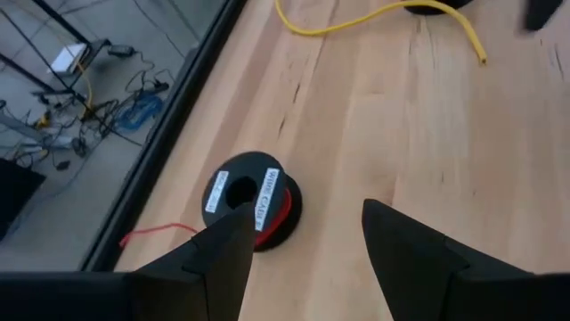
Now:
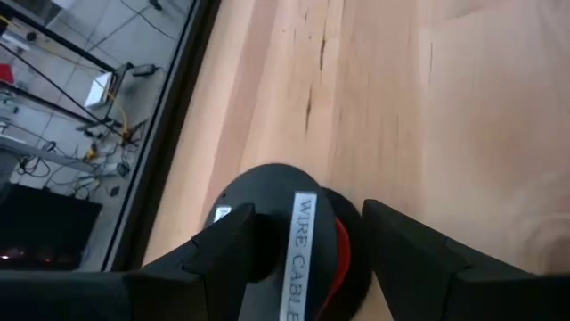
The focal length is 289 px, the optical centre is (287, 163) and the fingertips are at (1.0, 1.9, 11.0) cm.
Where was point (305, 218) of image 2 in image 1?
[270, 180]
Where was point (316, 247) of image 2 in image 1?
[274, 194]
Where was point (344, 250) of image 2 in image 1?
[287, 201]
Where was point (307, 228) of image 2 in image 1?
[271, 184]
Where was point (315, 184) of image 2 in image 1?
[279, 164]
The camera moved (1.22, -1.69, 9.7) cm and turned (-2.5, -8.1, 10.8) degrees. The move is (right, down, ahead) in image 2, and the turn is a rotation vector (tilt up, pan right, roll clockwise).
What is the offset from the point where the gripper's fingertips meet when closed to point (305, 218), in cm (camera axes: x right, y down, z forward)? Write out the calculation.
Same point in image 1: (270, 180)
Lens distortion: small
Without the rotation = (270, 180) rotated by (2.5, 8.1, -10.8) degrees = (313, 166)
Parallax in y = 166 - 218 = -52 px
Pixels from centre = 166 - 163 = 3 px
Depth = (focal length × move down - pixels from centre × move ahead) / parallax = (289 × (-1.69) - 3 × 9.7) / (-52) = (-488.41 - 29.1) / (-52) = -517.51 / (-52) = 10.0 cm
Right of the camera = (x - centre x) × depth / focal length = (305 - 287) × 10.0 / 289 = 0.6 cm
Down from the camera = (y - centre y) × depth / focal length = (218 - 163) × 10.0 / 289 = 1.9 cm
From the fingertips = (right, down, depth) - fingertips = (0.6, 1.9, 10.0) - (1.0, 1.9, 11.0) = (-0.4, 0.0, -1.0) cm
If I closed now, would that point be between the fingertips? yes
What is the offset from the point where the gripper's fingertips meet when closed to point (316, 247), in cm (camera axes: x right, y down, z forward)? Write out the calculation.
Same point in image 1: (274, 194)
Lens distortion: small
Without the rotation = (274, 194) rotated by (2.5, 8.1, -10.8) degrees = (320, 180)
Parallax in y = 180 - 247 = -67 px
Pixels from centre = 180 - 163 = 17 px
Depth = (focal length × move down - pixels from centre × move ahead) / parallax = (289 × (-1.69) - 17 × 9.7) / (-67) = (-488.41 - 164.9) / (-67) = -653.31 / (-67) = 9.8 cm
Right of the camera = (x - centre x) × depth / focal length = (316 - 287) × 9.8 / 289 = 1.0 cm
Down from the camera = (y - centre y) × depth / focal length = (247 - 163) × 9.8 / 289 = 2.8 cm
From the fingertips = (right, down, depth) - fingertips = (1.0, 2.8, 9.8) - (1.0, 1.9, 11.0) = (0.0, 0.9, -1.2) cm
If I closed now, would that point be between the fingertips? yes
